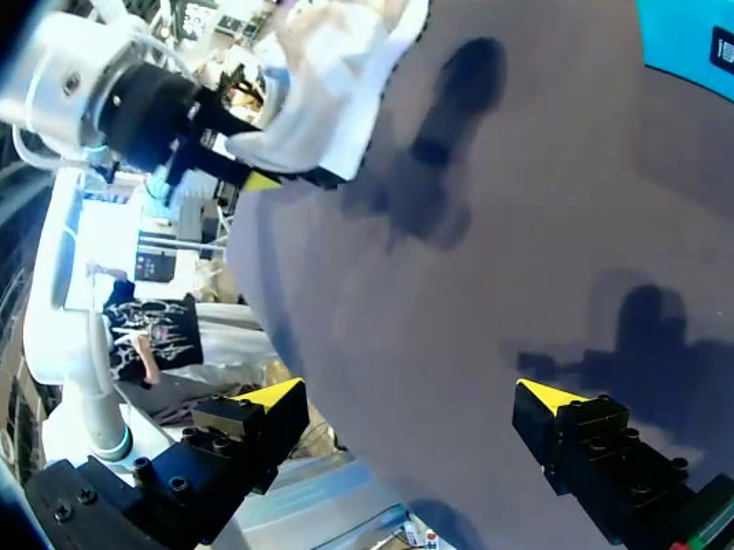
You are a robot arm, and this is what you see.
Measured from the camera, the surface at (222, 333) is 58.4 inches away.
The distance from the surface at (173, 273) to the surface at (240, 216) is 188.2 inches.
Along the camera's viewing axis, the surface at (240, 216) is 34.7 inches out.
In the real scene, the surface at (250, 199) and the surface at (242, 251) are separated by 6.3 inches, point to point.
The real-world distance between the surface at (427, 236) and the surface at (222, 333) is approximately 59.5 inches.
